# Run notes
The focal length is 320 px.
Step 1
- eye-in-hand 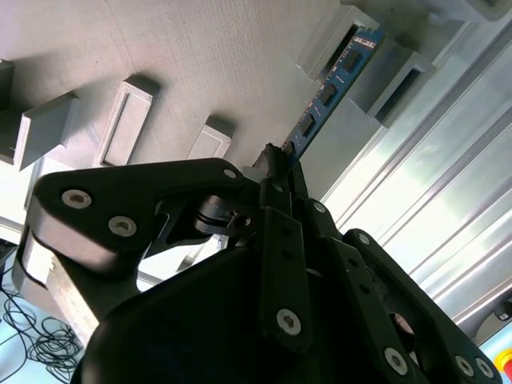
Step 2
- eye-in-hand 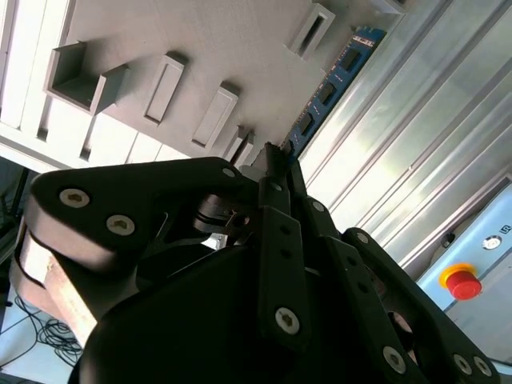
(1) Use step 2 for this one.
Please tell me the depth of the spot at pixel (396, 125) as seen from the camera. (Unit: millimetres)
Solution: 279
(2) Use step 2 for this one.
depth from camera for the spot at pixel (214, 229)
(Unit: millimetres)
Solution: 112
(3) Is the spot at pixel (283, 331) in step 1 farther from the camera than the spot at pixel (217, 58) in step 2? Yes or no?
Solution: no
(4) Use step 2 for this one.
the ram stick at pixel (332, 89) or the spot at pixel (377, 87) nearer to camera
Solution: ram stick at pixel (332, 89)
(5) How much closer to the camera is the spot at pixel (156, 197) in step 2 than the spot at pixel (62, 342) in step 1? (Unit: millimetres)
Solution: 1362
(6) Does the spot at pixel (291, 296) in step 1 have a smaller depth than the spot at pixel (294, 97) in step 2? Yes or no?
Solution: yes
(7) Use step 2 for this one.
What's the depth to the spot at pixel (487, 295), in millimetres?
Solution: 348
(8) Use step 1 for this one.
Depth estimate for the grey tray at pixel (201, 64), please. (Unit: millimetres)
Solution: 167
